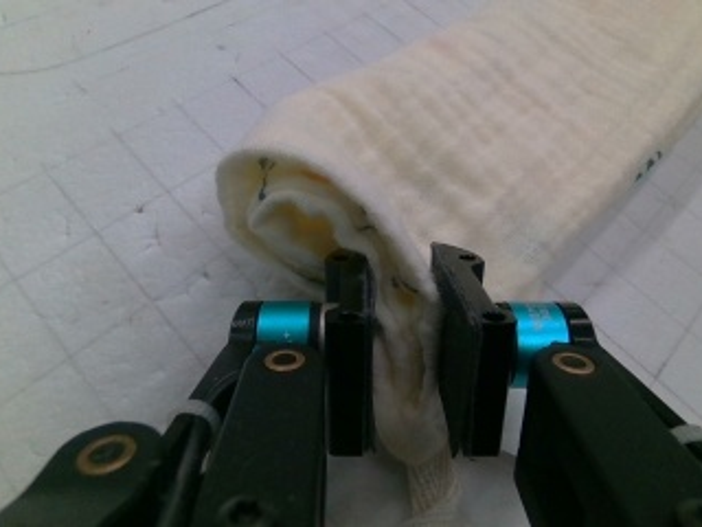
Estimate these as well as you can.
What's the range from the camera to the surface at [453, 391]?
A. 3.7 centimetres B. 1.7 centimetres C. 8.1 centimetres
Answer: C
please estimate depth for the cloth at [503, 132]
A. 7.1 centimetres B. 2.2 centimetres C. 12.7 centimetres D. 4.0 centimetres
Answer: C
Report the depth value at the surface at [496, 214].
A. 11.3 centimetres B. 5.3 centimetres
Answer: A
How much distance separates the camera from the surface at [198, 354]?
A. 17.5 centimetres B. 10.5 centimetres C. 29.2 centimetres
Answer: B
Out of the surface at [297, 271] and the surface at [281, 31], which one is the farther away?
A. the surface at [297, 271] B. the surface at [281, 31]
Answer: B
